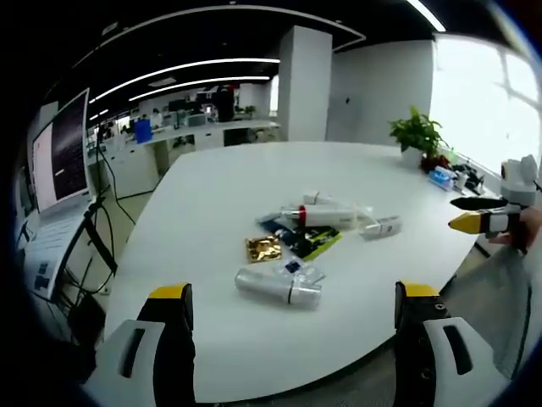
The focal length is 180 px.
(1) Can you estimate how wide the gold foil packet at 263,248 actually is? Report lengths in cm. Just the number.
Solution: 6.4
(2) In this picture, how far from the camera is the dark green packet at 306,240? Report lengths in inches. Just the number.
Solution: 13.5
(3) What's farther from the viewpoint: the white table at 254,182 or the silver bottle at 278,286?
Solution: white table
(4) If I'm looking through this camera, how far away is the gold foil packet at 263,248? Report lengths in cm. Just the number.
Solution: 32.4
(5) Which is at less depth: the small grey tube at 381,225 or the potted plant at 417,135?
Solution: small grey tube
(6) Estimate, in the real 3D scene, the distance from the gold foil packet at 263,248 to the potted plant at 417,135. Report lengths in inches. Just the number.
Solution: 39.8
